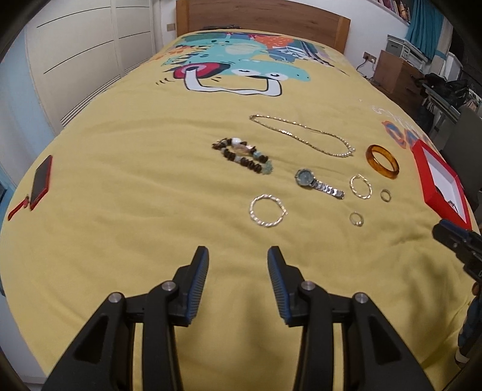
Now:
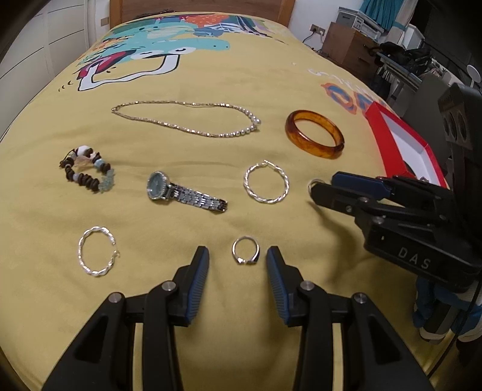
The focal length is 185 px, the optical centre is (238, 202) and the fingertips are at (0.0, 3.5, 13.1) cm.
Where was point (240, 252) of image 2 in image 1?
[353, 219]
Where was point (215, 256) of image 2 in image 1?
[342, 219]
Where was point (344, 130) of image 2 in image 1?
[398, 161]
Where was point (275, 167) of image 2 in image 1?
[364, 178]
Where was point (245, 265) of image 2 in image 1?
[357, 225]
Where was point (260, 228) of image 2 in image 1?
[360, 209]
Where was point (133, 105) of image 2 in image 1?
[266, 118]
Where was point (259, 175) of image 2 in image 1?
[356, 182]
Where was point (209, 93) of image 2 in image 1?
[318, 122]
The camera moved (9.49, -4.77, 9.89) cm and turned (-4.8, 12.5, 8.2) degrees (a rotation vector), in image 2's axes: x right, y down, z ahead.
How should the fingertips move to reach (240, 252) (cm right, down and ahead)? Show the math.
Same point in image 1: (353, 219)
Lens distortion: too large to triangulate
Depth by eye: about 12.4 cm
Right of the camera = (x - centre x) * depth / focal length = (240 - 238) * 12.4 / 185 = 0.1 cm
Down from the camera = (y - centre y) * depth / focal length = (252 - 202) * 12.4 / 185 = 3.4 cm
Offset = (right, down, depth) - fingertips = (0.1, 3.4, 12.4) - (0.0, 3.5, 13.1) = (0.1, -0.1, -0.7) cm
Between the fingers? yes
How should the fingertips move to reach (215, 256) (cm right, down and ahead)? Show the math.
Same point in image 1: (342, 219)
Lens distortion: too large to triangulate
Depth by eye: about 12.1 cm
Right of the camera = (x - centre x) * depth / focal length = (215 - 238) * 12.1 / 185 = -1.5 cm
Down from the camera = (y - centre y) * depth / focal length = (256 - 202) * 12.1 / 185 = 3.5 cm
Offset = (right, down, depth) - fingertips = (-1.5, 3.5, 12.1) - (0.0, 3.5, 13.1) = (-1.5, 0.0, -1.0) cm
Between the fingers? yes
